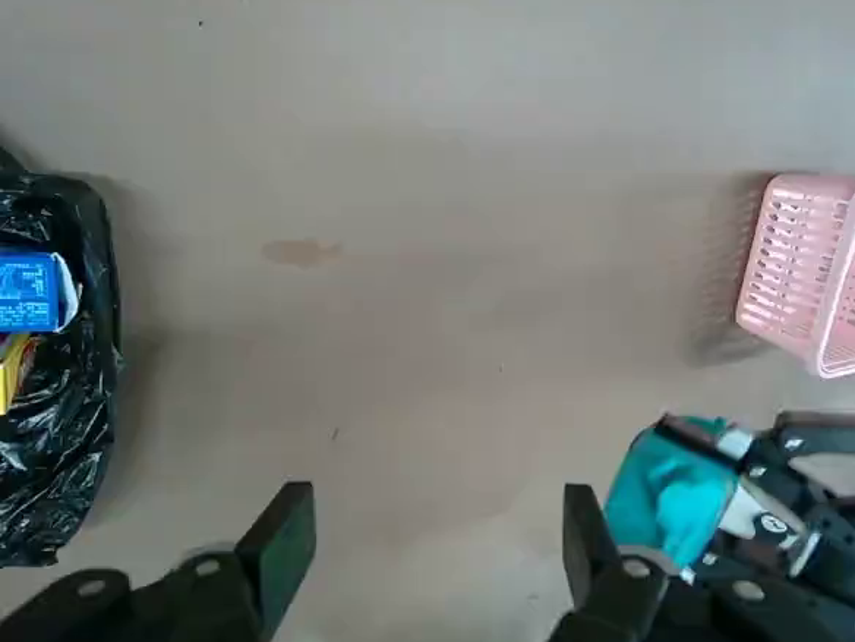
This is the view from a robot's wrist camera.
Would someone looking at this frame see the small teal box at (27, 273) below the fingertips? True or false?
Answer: False.
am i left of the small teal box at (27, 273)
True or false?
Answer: false
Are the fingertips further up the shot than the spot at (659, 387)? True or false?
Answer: False.
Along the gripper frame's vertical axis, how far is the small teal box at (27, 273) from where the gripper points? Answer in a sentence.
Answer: You'd move 5.2 cm up.
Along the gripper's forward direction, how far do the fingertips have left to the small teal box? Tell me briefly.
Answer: The small teal box: 23.3 cm.
